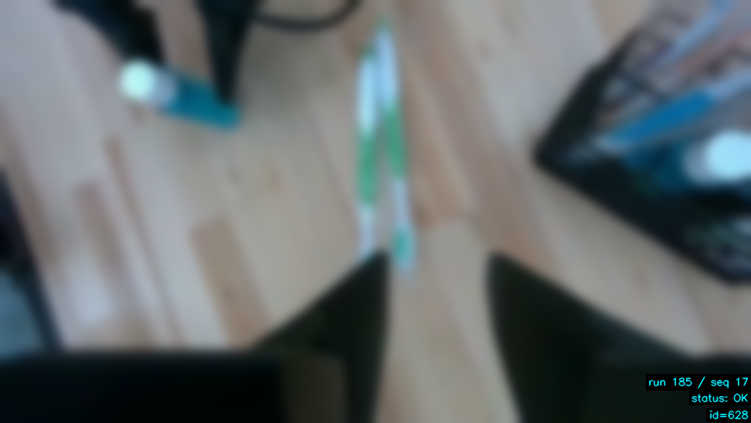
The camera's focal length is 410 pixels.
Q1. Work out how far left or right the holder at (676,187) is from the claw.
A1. right: 13.8 centimetres

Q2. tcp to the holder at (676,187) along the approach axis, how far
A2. about 11.0 centimetres

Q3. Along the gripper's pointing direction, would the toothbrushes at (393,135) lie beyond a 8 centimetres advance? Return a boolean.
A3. true

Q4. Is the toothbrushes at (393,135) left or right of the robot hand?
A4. left

